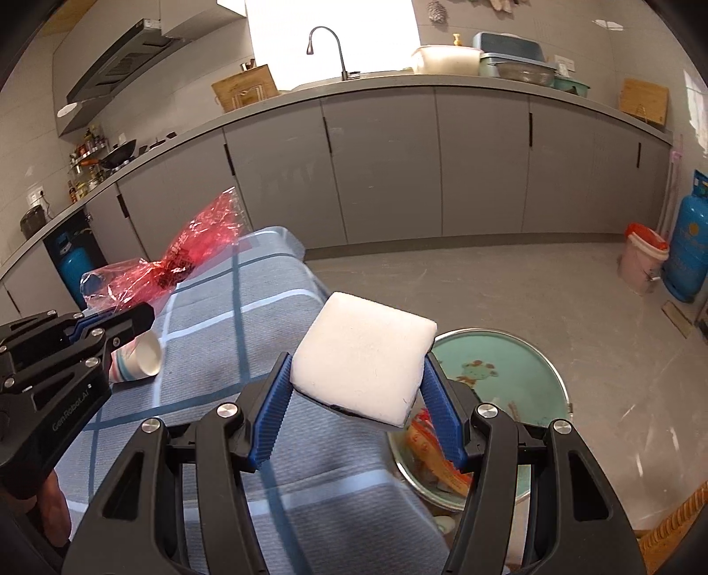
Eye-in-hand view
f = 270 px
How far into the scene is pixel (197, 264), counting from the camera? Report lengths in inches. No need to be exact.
~6 inches
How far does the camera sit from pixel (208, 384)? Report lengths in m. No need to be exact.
~0.21 meters
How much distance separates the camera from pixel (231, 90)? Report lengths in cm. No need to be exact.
~109 centimeters
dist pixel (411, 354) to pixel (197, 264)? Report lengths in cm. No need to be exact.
~13 centimeters
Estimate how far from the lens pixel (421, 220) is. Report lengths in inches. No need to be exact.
~44 inches
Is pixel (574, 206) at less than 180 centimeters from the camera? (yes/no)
yes
